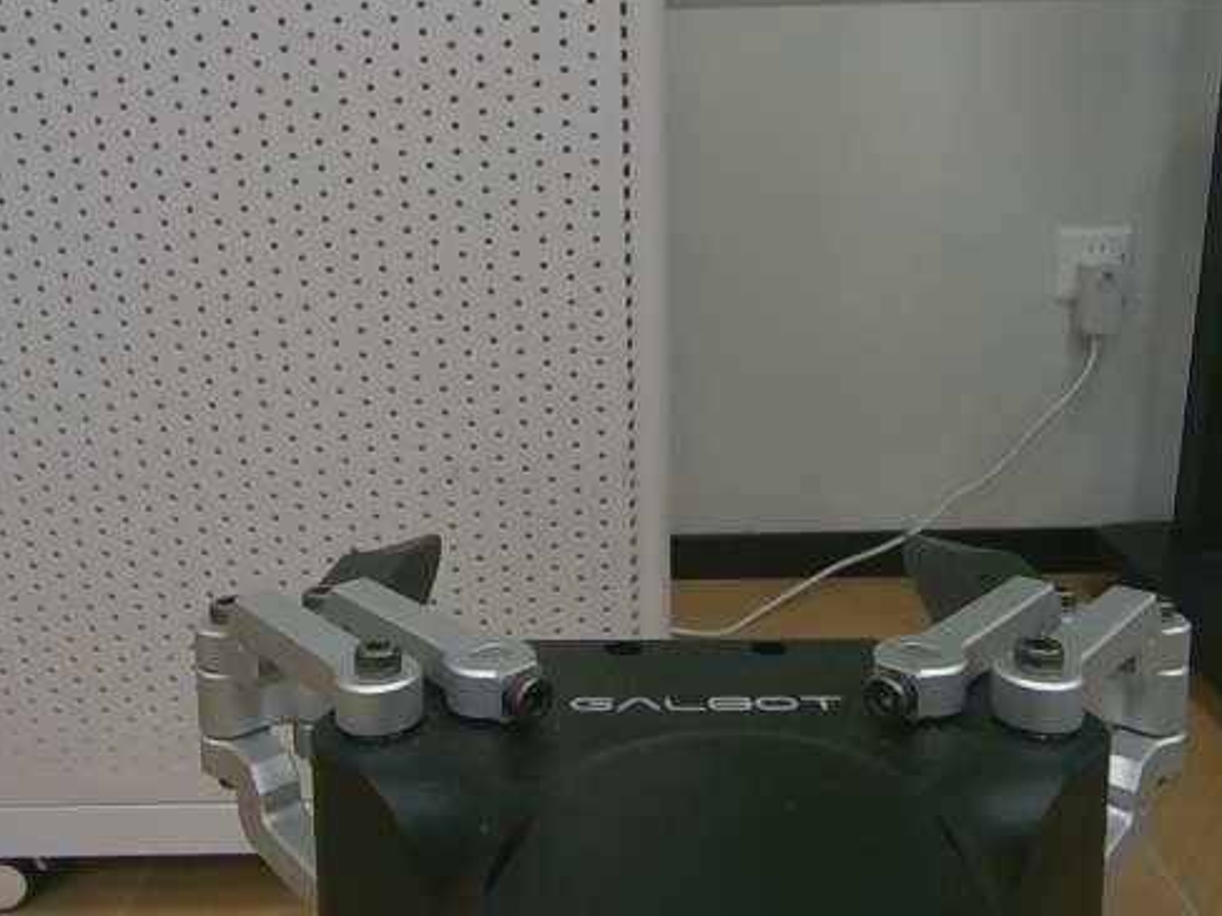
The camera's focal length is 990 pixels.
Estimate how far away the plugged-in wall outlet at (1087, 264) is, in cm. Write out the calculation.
True size ~ 8.2 cm
Edge pixels: (1057, 264), (1130, 264)
Apparent size = 1130 - 1057 = 73 px
Distance from the camera = focal length * true size / apparent size = 990 * 8.2 / 73 = 111.2 cm
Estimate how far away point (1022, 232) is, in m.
1.149
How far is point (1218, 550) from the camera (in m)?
1.086
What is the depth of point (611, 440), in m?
0.652
